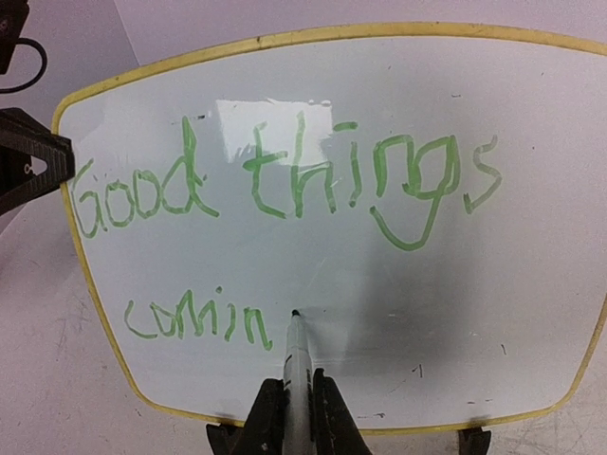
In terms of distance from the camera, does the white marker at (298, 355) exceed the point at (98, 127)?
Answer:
nope
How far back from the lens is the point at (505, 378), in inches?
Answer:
Roughly 5 in from the viewpoint.
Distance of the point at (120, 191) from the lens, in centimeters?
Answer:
It's about 14 cm away.
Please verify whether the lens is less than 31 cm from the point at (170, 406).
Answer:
yep
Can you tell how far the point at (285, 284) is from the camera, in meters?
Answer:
About 0.14 m.
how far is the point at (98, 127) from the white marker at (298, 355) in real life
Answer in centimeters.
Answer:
It comes to 14 cm.
